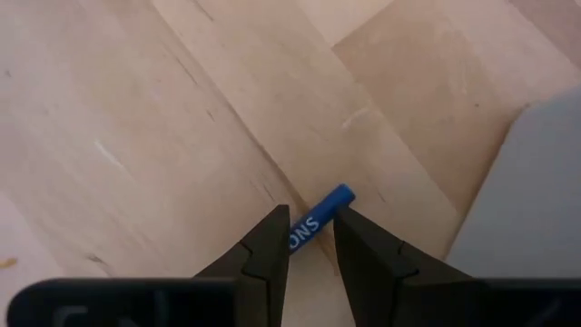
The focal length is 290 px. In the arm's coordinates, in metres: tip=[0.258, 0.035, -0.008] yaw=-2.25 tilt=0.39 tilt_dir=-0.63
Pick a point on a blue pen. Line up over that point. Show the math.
Blue pen: at (310, 225)
Spot straight below the gripper: (317, 216)
Gap right in the picture ≈ -0.003 m
Gap up in the picture ≈ -0.004 m
Picture right, in the arm's axes = (cos(yaw), sin(yaw)) = (cos(-2.25), sin(-2.25)) = (-0.628, -0.778)
Picture up, in the arm's axes = (-sin(yaw), cos(yaw)) = (0.778, -0.628)
Move = gap right × picture right + gap up × picture up = -0.003 × (-0.628, -0.778) + (-0.004) × (0.778, -0.628) = (-0.001, 0.005) m
Target = tip + move = (0.258, 0.035) + (-0.001, 0.005) = (0.257, 0.040) m
Length of the move = √((-0.001)² + 0.005²) = 0.005 m
Lined up before the move (within 0.02 m)? 0.005 < 0.02, so yes
